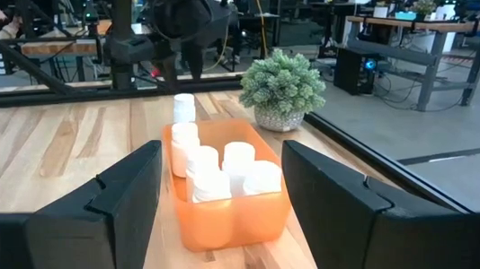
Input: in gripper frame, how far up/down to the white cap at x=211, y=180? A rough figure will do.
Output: Move 12 cm down.
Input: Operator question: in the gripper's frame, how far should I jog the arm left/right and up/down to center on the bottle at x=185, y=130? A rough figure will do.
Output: Move the gripper 3 cm left and 12 cm down.
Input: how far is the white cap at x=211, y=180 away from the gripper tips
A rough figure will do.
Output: 20 cm in a straight line.
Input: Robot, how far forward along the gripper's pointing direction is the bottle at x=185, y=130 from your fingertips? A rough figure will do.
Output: 27 cm in the pointing direction.
